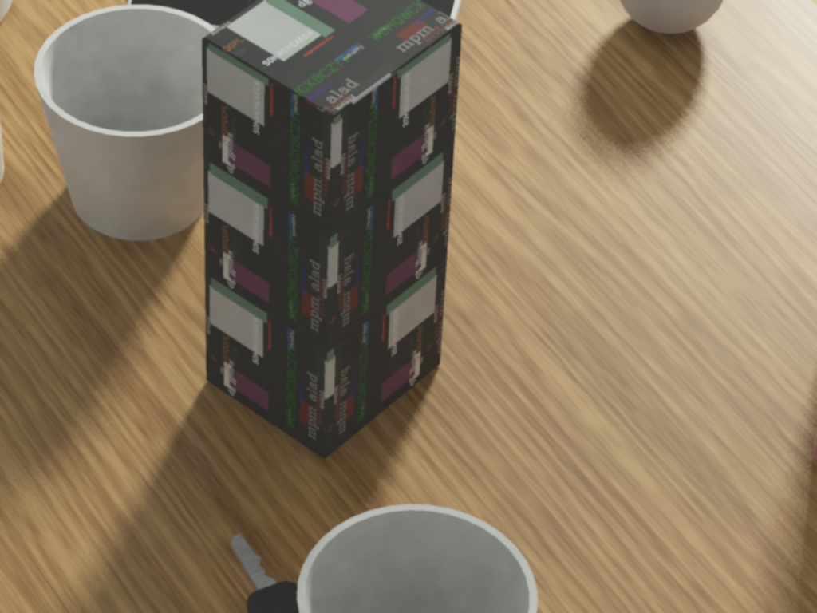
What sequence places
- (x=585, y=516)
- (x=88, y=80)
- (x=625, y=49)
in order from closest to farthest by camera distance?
(x=585, y=516) → (x=88, y=80) → (x=625, y=49)

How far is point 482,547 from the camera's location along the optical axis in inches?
46.06

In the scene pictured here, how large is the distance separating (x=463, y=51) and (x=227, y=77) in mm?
316

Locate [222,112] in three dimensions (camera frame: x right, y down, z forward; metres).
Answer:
(-0.074, -0.077, 1.208)

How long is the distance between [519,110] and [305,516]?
0.278 meters

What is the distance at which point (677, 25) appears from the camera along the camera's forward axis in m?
1.482

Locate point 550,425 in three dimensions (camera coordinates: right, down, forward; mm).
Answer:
(62, 51, 1317)

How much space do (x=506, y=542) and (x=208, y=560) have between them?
15.3 cm

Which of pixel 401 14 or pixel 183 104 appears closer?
pixel 401 14

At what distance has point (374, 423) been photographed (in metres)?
1.313

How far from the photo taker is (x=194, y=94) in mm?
1402

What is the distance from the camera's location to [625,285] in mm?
1380

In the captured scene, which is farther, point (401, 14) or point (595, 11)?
point (595, 11)

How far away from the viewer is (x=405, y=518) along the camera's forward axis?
3.847 ft

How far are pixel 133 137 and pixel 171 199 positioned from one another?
2.01 inches

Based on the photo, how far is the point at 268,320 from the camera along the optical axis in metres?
1.267

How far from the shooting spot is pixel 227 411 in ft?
4.314
